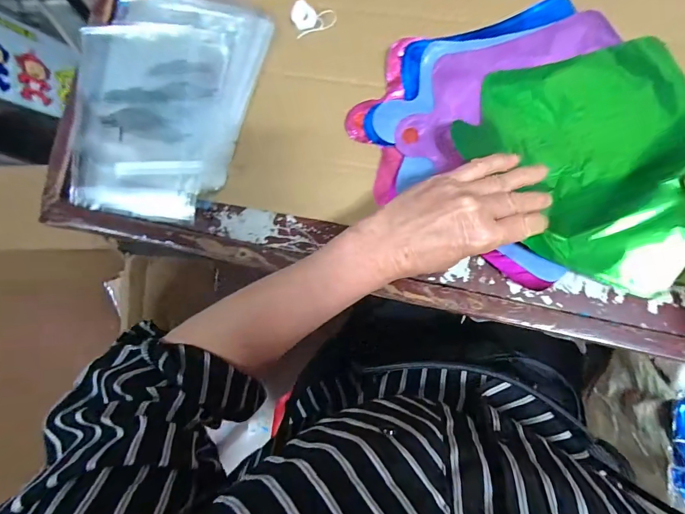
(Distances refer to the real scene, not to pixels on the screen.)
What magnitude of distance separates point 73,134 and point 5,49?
713 millimetres

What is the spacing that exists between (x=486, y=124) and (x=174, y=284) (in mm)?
514

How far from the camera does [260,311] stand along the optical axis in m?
0.297

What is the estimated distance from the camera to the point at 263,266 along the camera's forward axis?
36.5 cm

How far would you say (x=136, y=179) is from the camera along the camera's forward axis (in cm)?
39.2

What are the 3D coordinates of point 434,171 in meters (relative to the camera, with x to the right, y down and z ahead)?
(0.087, -0.080, 0.359)

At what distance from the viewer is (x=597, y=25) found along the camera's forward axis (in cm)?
35.6

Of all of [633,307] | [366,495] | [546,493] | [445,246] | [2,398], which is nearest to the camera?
[366,495]

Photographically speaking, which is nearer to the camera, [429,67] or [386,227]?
[386,227]

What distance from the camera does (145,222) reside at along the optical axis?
0.387 m

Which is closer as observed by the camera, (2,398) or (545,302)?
(545,302)

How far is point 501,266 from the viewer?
34.9cm

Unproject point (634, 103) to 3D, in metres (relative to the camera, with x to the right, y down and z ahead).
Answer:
(0.262, -0.138, 0.341)

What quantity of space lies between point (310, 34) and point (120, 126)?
0.218m

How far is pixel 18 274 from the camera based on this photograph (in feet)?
2.247

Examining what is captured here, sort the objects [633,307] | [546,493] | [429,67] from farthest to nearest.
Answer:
[429,67], [633,307], [546,493]

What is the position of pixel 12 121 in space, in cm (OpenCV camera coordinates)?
(-93.1, -38.3, 110.4)

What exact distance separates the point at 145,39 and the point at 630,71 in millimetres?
469

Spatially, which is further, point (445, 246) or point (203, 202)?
point (203, 202)

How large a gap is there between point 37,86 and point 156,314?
0.708 meters

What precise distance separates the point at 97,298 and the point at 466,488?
886 mm

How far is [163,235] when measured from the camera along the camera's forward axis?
38.3cm

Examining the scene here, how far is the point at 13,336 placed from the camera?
2.170 feet
